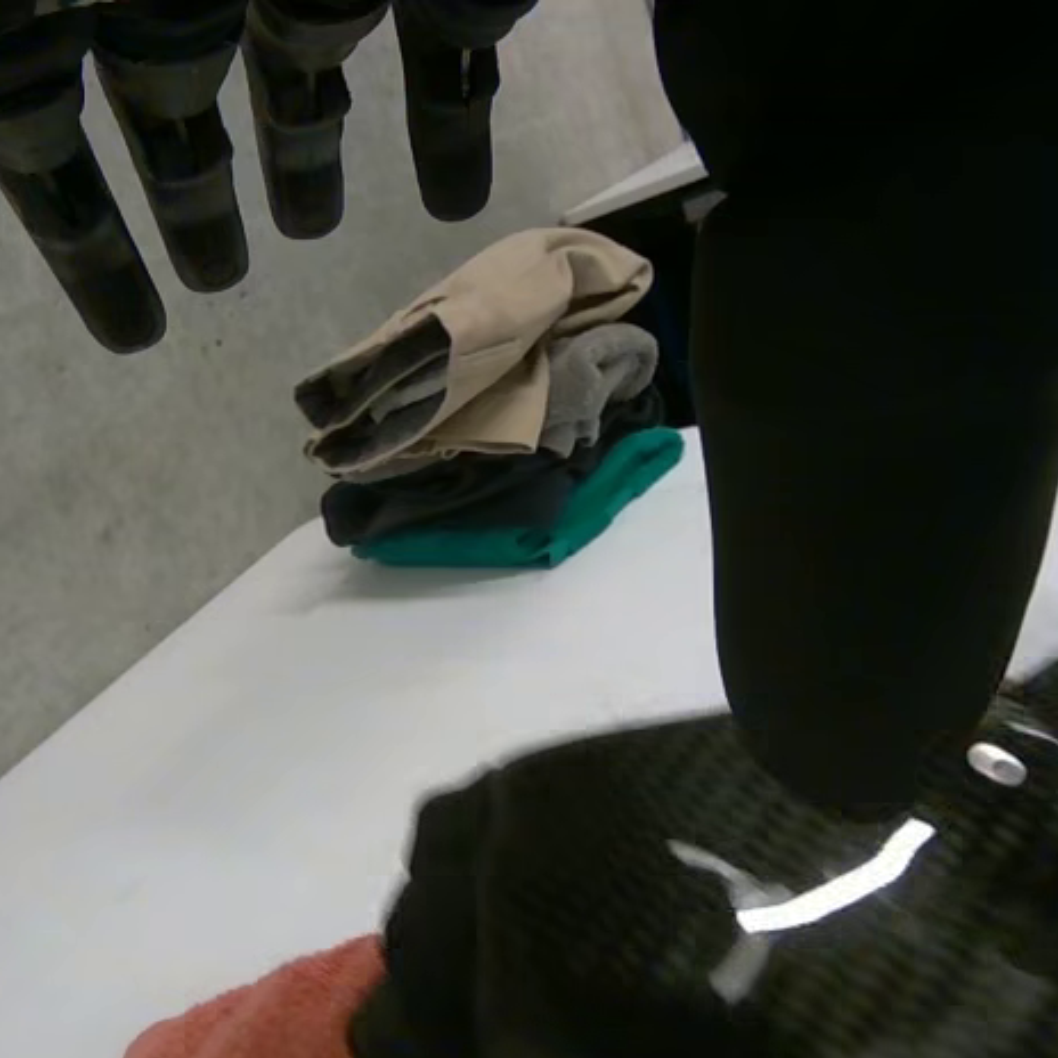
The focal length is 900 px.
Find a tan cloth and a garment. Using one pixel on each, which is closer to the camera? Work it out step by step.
Tan cloth: at (479, 329), depth ≈ 52.4 cm
Garment: at (468, 491), depth ≈ 60.8 cm
Depths: 52.4 < 60.8
Closer to the camera: tan cloth
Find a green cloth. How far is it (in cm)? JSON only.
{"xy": [646, 454], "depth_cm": 68.5}
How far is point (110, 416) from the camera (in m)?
0.80
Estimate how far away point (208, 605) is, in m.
0.85
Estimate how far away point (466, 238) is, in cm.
139.4
